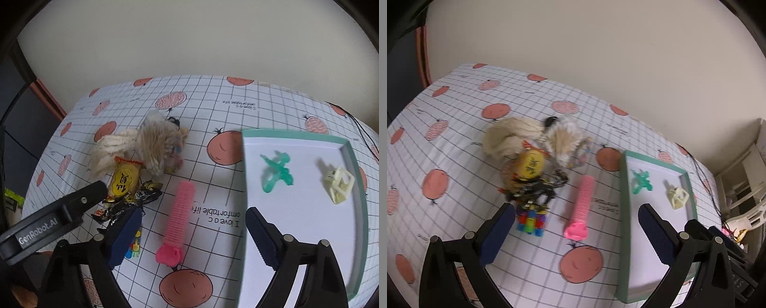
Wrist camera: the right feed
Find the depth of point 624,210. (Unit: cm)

23.8

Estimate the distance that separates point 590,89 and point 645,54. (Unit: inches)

9.2

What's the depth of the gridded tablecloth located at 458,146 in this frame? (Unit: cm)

22.2

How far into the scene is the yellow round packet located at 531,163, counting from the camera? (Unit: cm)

22.1

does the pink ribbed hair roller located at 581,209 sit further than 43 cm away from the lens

Nope

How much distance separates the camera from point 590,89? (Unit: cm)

46.6

